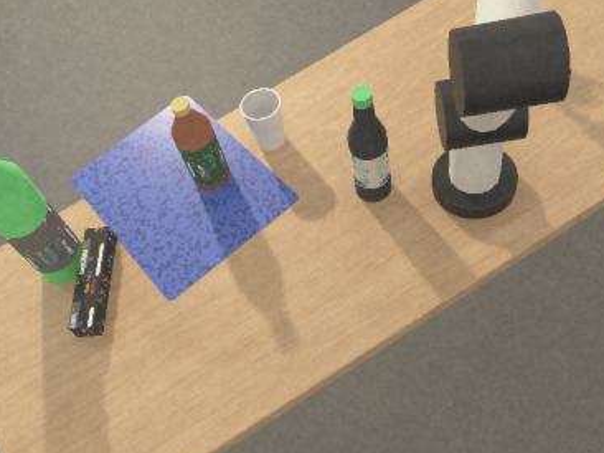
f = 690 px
Determine the distance from the spot at pixel 28,210 to the box at pixel 93,283. (in millimetres)
167 millimeters
What depth would a depth sensor at the camera report for the spot at pixel 56,189 in millimetres?
2075 millimeters
How far away from the viewer does the box at pixel 93,283 sit in millimetres?
1106 millimeters
Q: distance between the cup at pixel 269,126 and the bottle at pixel 198,146 in millimetres?
135 millimeters
dist the spot at pixel 258,136 to the spot at pixel 279,129 in millimetres?
39 millimeters
How far does the spot at pixel 56,189 sit from the spot at pixel 306,101 in millimetres?
1099 millimeters
What's the distance to the bottle at pixel 198,146 from the camera position in millimetres?
1114 millimeters
At what distance from the camera does the spot at pixel 555,48 appear in millimetres?
728 millimeters
